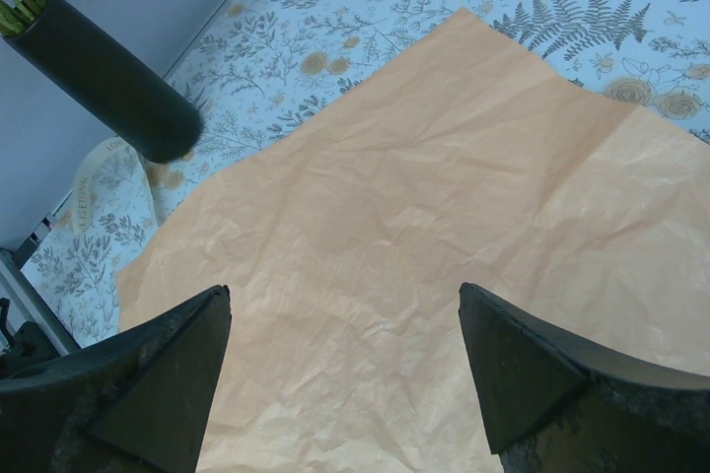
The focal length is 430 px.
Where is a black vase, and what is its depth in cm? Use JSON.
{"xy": [64, 44], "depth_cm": 43.0}
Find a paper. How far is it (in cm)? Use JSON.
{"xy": [473, 172], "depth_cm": 41.0}
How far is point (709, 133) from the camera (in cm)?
34.9
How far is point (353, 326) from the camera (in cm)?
39.5
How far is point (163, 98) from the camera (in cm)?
53.1
